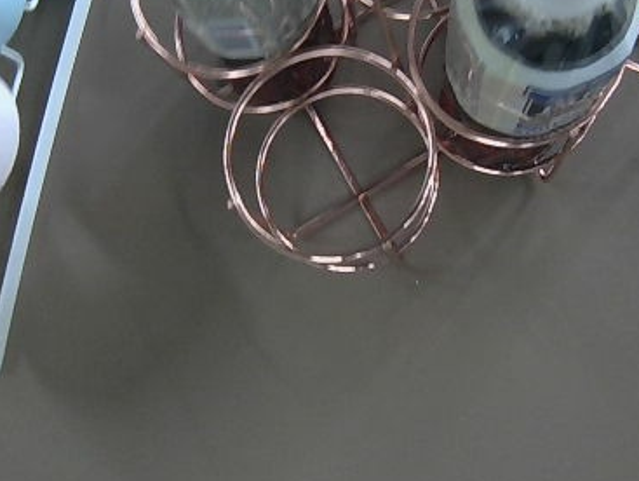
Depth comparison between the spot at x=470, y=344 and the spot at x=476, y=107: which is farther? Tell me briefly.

Looks like the spot at x=470, y=344.

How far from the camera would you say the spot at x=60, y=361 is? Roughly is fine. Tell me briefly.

About 459 millimetres from the camera.

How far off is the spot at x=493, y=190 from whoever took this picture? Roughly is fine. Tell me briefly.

Approximately 426 millimetres.

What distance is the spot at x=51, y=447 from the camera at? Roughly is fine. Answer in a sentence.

It's roughly 455 millimetres from the lens.

